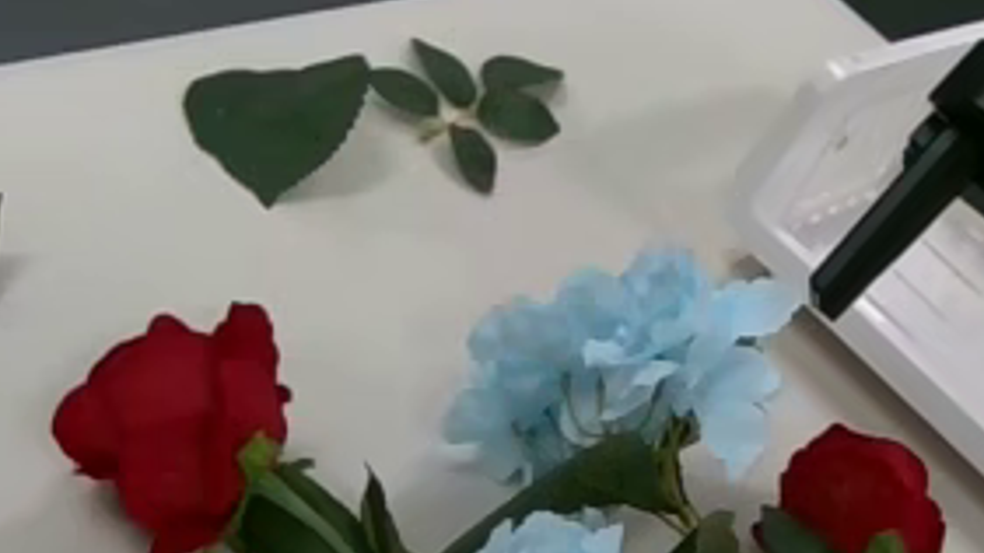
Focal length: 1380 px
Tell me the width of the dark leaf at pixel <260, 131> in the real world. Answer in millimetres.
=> 68 millimetres
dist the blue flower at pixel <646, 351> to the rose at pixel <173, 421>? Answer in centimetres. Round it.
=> 16 centimetres
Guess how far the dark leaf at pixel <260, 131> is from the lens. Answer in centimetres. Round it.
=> 63 centimetres
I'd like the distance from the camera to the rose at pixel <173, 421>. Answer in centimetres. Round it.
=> 44 centimetres
